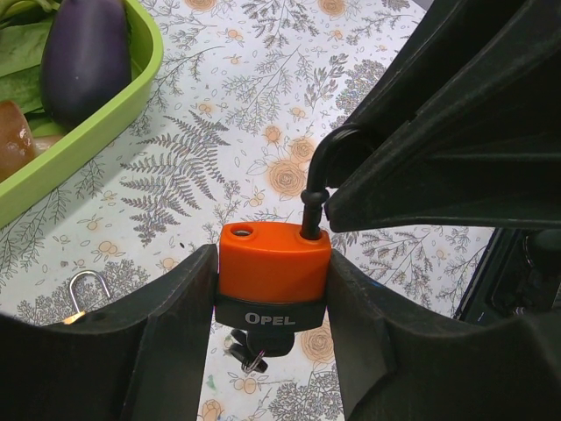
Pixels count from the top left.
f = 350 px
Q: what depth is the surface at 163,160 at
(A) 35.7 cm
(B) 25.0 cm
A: A
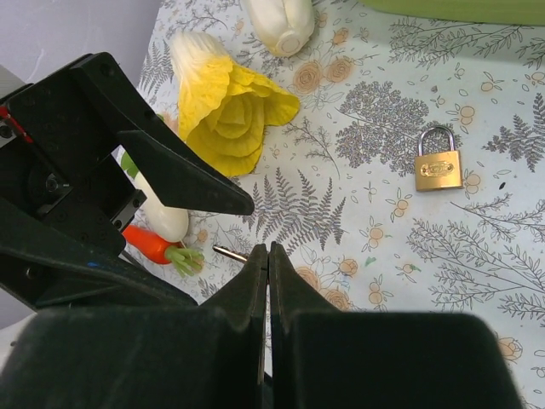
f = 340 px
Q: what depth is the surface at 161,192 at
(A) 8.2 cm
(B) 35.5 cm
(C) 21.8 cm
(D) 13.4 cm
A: C
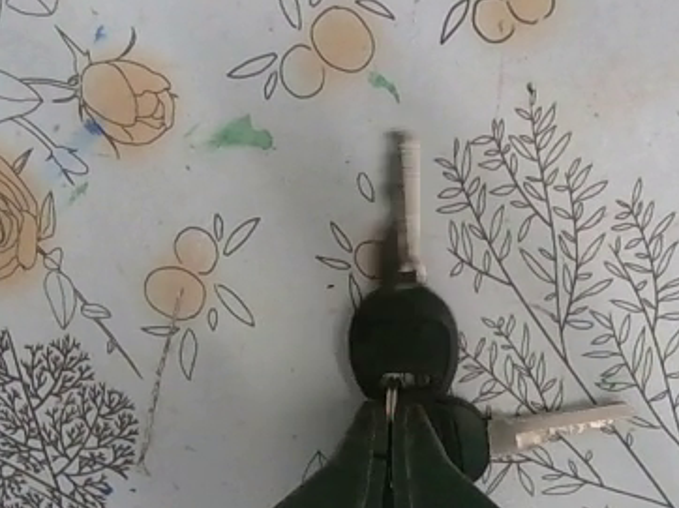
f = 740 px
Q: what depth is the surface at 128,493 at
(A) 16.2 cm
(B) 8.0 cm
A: A
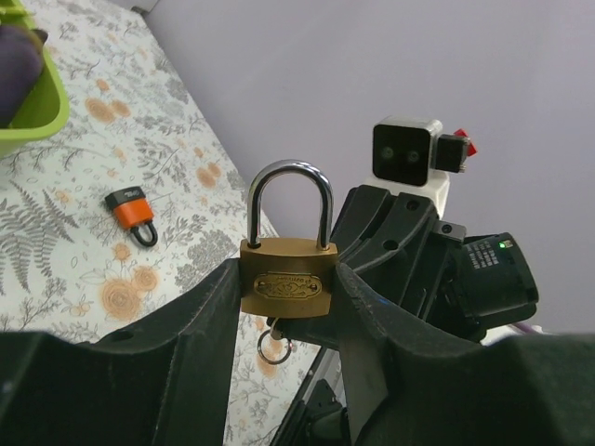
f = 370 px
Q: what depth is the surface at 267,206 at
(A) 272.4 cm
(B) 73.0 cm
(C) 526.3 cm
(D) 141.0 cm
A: B
